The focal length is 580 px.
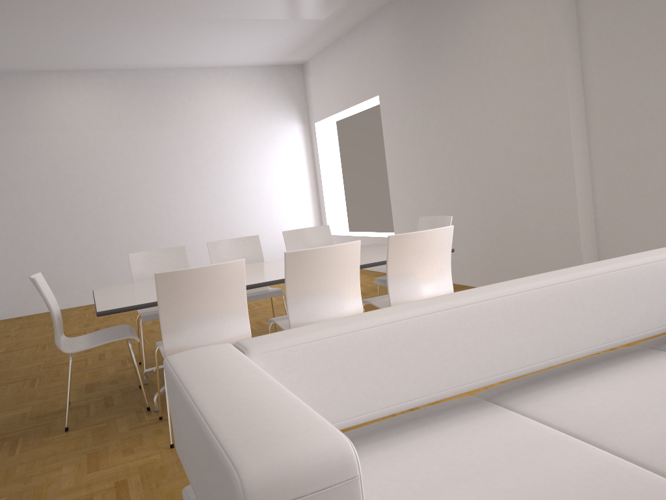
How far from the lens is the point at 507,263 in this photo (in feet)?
19.2

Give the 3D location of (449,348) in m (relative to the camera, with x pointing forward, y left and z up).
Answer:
(1.65, -0.33, -0.32)

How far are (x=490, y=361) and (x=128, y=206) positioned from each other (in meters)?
8.14

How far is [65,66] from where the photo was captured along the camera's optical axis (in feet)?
27.3

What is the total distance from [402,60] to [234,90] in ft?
11.5

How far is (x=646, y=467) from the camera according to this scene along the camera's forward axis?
1301mm

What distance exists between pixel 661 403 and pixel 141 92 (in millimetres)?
8769

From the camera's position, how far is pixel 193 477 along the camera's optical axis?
1.22m

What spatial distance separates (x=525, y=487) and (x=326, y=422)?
1.97ft

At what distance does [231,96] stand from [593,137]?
6.23 m

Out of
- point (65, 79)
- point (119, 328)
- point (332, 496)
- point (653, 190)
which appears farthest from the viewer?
point (65, 79)

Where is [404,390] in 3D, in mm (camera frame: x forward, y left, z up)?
(1577, -197, -418)

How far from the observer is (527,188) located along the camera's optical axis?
5.44 meters

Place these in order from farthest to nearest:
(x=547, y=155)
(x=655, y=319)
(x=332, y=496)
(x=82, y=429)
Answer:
(x=547, y=155) > (x=82, y=429) > (x=655, y=319) > (x=332, y=496)

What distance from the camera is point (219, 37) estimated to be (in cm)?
782

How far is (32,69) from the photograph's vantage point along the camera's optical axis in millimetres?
8297

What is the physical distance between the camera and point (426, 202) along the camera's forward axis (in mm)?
7058

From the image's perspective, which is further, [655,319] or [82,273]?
[82,273]

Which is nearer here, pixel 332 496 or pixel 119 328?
pixel 332 496

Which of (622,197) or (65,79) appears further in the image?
(65,79)

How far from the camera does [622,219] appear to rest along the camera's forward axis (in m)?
4.76

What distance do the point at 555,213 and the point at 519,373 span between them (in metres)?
3.78

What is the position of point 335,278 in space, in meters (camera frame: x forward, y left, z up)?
(3.36, -0.01, -0.24)
